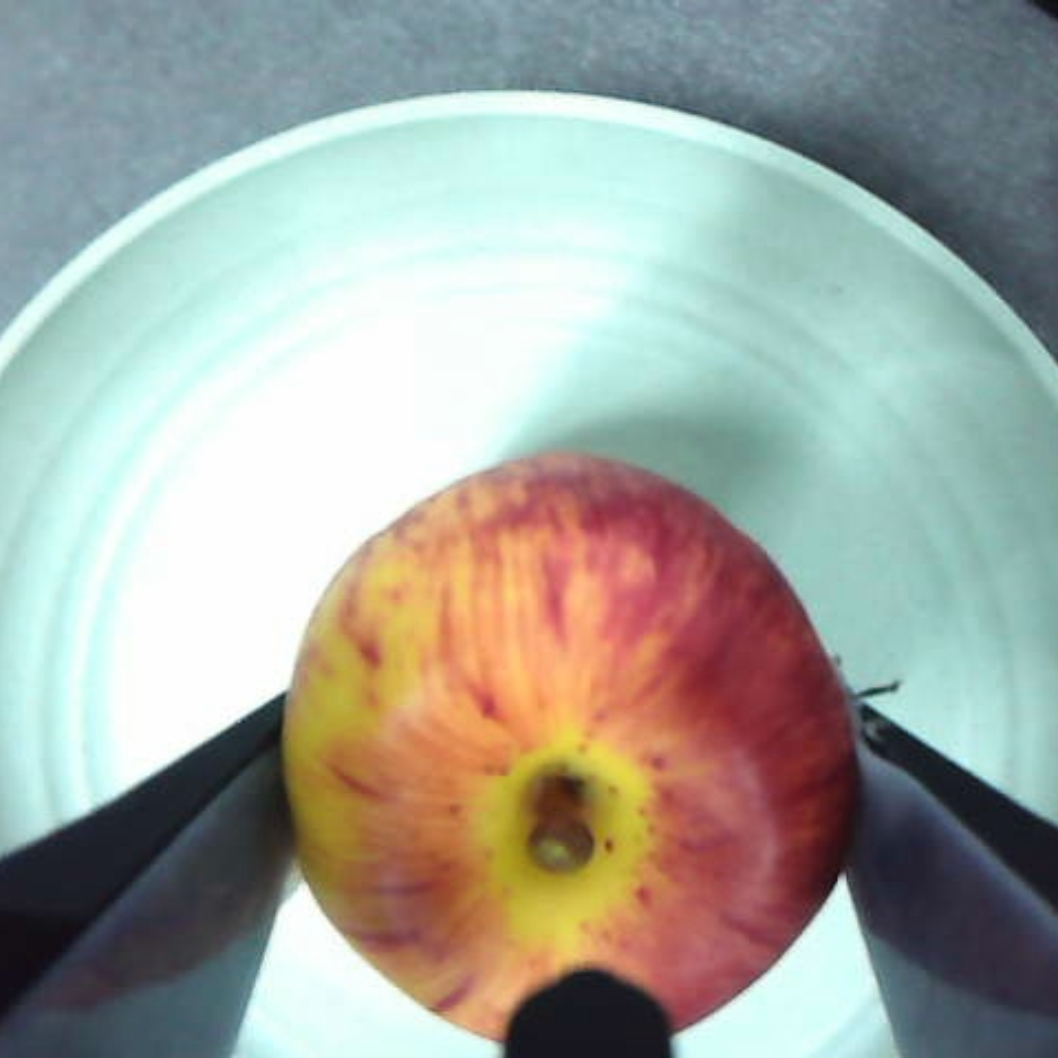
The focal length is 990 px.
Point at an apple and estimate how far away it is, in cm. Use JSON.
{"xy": [567, 737], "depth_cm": 9.8}
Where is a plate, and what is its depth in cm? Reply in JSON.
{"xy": [402, 296], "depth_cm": 16.3}
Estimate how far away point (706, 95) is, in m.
0.17
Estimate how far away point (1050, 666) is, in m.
0.16
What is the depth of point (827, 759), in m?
0.11
